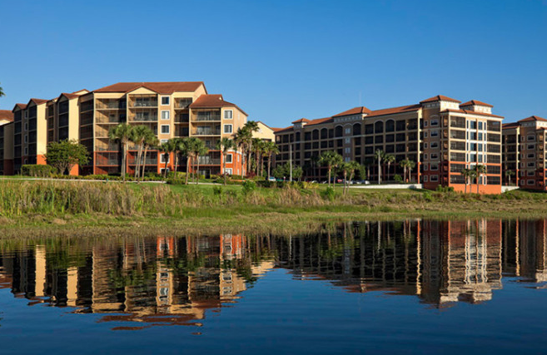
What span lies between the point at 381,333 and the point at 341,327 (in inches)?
36.1

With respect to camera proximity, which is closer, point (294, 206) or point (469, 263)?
point (469, 263)

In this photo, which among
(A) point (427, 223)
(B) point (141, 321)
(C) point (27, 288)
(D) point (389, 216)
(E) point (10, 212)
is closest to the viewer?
(B) point (141, 321)

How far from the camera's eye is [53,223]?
37.0 m

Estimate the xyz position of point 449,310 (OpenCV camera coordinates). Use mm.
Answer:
(4332, 3287, 13209)

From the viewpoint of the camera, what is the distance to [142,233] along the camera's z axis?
33131mm

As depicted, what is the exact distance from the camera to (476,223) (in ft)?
153

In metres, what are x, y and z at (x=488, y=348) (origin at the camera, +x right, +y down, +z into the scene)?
(4.04, 3.23, 10.04)

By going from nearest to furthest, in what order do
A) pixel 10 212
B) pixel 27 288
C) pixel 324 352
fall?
pixel 324 352 < pixel 27 288 < pixel 10 212

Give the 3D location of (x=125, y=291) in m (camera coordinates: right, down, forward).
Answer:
(-4.21, 3.25, 15.48)

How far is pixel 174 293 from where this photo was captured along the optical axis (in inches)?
594

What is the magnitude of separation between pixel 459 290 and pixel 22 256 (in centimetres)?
1760

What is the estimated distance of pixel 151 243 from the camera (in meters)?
28.2

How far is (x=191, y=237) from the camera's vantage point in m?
31.6

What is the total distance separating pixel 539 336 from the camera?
35.7 ft

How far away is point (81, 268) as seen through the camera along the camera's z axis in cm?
1976

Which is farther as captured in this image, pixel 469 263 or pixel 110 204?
pixel 110 204

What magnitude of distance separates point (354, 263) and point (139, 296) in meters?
9.89

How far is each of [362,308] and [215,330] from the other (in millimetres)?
4027

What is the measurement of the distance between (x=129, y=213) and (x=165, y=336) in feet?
107

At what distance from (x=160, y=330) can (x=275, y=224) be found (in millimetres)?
29128

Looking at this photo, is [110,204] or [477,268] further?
[110,204]

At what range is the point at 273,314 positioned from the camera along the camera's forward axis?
12.9m
